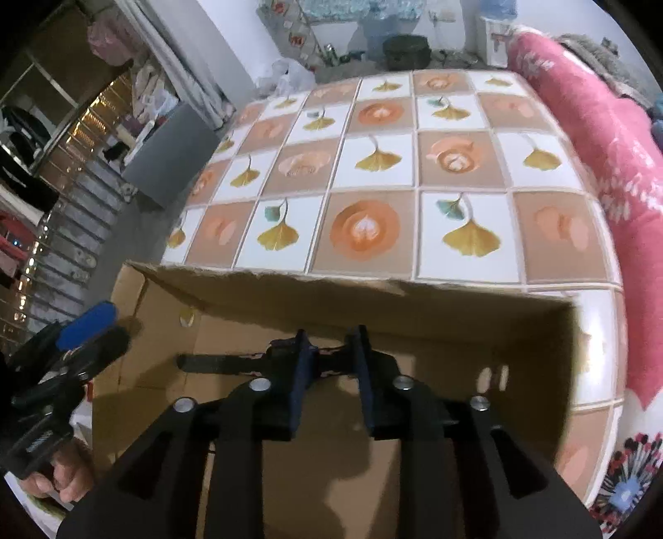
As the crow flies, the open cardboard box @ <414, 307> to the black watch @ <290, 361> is 6 centimeters.
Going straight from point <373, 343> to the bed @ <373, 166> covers 19 centimeters.
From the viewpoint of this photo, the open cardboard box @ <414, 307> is 11 centimeters away.
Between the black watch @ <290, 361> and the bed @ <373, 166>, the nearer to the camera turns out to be the black watch.
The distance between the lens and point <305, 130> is 34 centimeters.
